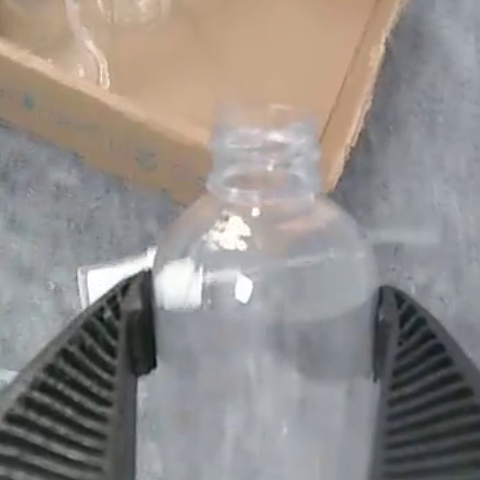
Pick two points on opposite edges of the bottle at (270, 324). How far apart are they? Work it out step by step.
True size ≈ 4.3 cm
Opposite edges: (156, 324), (372, 324)
Size in the image = 372 − 156 = 216 px
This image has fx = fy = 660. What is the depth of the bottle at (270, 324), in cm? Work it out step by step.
Depth = focal length × true size ÷ size in the image = 660 × 4.3 ÷ 216 = 13.1 cm
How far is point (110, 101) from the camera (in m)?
0.221
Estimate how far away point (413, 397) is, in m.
0.103
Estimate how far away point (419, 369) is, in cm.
11.0
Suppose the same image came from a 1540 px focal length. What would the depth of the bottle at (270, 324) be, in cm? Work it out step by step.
Depth = focal length × true size ÷ size in the image = 1540 × 4.3 ÷ 216 = 30.7 cm
